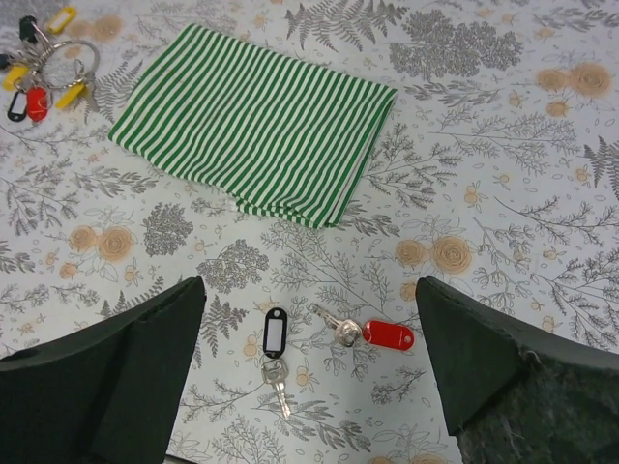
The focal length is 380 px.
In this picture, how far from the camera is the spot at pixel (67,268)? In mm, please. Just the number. 413
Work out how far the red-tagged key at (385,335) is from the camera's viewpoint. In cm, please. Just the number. 35.8
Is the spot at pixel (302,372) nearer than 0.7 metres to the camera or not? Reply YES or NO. YES
